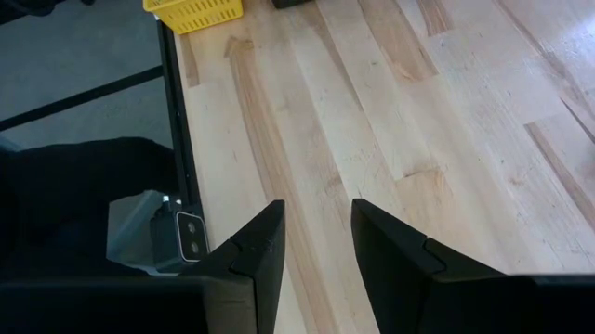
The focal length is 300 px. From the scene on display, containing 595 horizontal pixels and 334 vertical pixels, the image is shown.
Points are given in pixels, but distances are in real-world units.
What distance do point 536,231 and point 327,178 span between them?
0.182m

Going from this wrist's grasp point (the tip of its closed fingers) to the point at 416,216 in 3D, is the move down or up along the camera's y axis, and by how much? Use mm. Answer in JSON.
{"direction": "down", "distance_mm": 28}

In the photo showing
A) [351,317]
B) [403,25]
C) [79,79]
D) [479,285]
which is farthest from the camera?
[79,79]

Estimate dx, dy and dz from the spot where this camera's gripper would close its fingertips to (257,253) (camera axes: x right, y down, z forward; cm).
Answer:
(-1.9, 0.1, -4.2)

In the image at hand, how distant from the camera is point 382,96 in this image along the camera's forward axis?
1.033ft

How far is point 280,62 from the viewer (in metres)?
0.351

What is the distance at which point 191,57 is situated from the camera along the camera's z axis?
376 millimetres

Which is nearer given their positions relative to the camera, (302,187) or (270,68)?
(302,187)

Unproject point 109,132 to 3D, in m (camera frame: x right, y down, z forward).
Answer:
(-0.888, -0.153, 1.427)

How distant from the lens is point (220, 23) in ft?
1.271

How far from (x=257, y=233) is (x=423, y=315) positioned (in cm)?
4.2

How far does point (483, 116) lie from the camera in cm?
29.0

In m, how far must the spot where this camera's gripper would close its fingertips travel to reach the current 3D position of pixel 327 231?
0.175

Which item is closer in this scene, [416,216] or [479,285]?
[479,285]

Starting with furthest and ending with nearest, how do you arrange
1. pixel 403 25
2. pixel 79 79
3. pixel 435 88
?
pixel 79 79 > pixel 403 25 > pixel 435 88

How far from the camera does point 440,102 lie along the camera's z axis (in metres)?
0.302

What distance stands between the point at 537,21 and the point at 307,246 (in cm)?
33.4

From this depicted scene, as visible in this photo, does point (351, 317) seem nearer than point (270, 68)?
Yes

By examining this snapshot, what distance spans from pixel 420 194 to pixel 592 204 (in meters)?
0.137

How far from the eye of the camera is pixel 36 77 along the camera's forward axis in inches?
65.06

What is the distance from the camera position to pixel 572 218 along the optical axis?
0.249 m

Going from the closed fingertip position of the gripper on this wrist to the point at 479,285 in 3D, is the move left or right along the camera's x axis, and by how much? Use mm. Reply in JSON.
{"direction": "right", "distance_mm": 18}

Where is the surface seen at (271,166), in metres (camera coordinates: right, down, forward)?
(-0.026, 0.002, 0.309)

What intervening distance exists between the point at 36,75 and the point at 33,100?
0.168m

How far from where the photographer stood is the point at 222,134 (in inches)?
13.03

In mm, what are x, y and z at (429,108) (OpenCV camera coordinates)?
(134, -57, 302)

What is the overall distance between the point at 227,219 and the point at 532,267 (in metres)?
0.266
